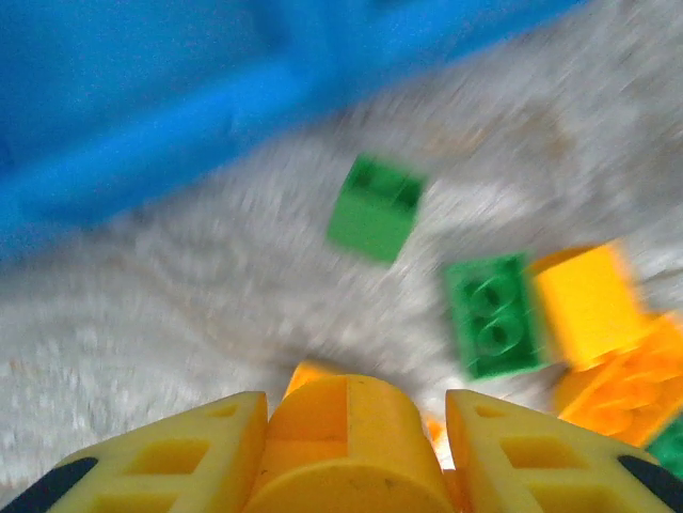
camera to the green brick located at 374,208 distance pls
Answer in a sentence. The distance between the camera and the green brick located at 374,208 comes out to 16.0 centimeters.
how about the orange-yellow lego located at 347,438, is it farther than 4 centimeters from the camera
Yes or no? Yes
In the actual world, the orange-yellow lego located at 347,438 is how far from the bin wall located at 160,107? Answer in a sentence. Taking depth into account, the orange-yellow lego located at 347,438 and the bin wall located at 160,107 are 12.0 centimeters apart.
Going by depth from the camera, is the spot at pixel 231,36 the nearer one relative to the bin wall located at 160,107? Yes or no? No
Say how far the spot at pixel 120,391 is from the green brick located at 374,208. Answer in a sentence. The vector from the spot at pixel 120,391 to the green brick located at 374,208 has a length of 13.9 centimeters.
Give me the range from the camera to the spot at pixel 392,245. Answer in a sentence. From the look of it, the spot at pixel 392,245 is 16.9 centimeters from the camera.
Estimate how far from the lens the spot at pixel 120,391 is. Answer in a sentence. In camera coordinates, the spot at pixel 120,391 has a depth of 18.6 centimeters.
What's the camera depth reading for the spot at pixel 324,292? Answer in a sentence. The distance between the lens and the spot at pixel 324,292 is 18.9 centimeters.
